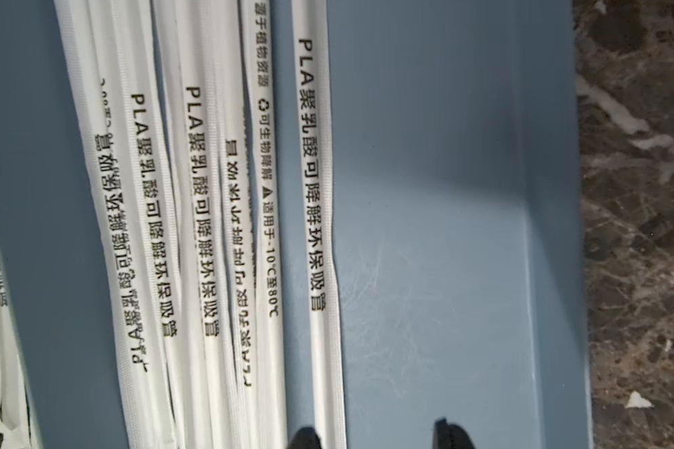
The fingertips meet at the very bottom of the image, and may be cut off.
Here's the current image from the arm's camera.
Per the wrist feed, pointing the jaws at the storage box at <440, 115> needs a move up.
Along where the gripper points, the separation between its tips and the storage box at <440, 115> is 0.086 metres.
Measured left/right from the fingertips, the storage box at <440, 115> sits 0.022 metres right.
